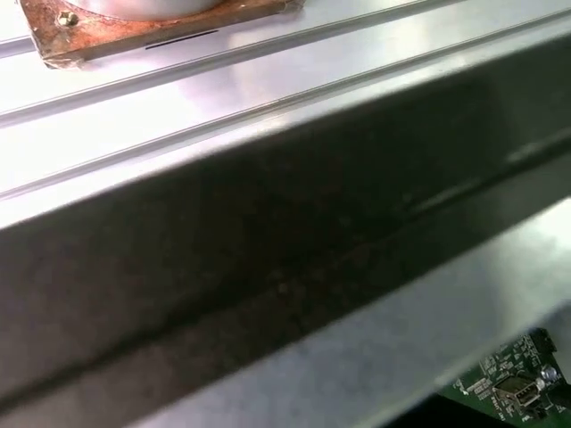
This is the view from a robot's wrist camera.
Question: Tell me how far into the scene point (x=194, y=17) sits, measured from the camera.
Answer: 20.5 cm.

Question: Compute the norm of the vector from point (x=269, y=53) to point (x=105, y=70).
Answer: Somewhere around 9.6 cm.

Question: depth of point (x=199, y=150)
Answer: Roughly 19.9 cm from the viewpoint.

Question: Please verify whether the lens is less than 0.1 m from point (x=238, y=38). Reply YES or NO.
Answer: NO

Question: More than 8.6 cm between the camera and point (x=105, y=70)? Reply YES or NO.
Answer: YES

